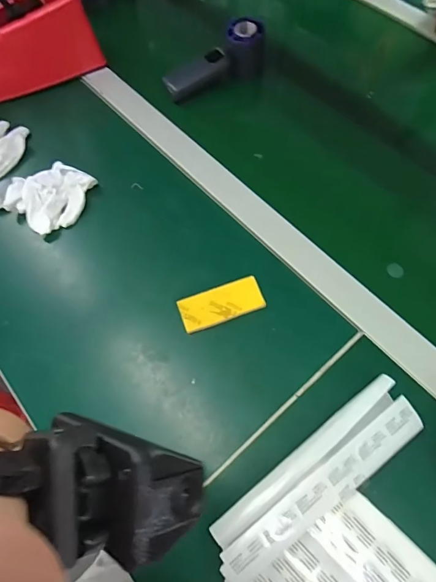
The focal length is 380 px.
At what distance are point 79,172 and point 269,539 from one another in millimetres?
431

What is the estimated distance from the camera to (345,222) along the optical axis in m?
0.608

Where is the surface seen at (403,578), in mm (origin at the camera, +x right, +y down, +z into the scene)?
(145, 224, 296)

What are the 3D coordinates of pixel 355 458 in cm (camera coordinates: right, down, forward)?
(11.4, 13.9, 31.4)

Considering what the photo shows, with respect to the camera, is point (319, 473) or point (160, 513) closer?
point (160, 513)

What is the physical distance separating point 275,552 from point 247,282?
24.0 cm

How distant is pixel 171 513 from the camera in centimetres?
11.5

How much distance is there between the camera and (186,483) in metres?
0.120

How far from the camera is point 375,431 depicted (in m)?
0.321

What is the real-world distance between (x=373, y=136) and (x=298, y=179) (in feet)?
0.389

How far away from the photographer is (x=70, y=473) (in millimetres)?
112

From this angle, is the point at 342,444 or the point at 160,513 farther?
the point at 342,444

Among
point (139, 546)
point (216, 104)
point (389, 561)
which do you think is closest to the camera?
point (139, 546)

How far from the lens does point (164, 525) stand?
113mm

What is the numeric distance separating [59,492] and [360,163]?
0.577m

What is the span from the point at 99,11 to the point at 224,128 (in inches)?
12.06

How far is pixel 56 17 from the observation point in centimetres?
48.6

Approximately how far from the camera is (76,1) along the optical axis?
0.486m

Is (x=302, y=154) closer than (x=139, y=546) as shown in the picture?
No

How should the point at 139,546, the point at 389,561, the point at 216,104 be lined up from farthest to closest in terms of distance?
the point at 216,104 → the point at 389,561 → the point at 139,546

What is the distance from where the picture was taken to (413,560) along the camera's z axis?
0.985 ft

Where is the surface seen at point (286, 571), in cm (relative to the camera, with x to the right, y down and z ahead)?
(5.5, 22.2, 30.0)

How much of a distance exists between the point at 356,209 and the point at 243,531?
476 mm
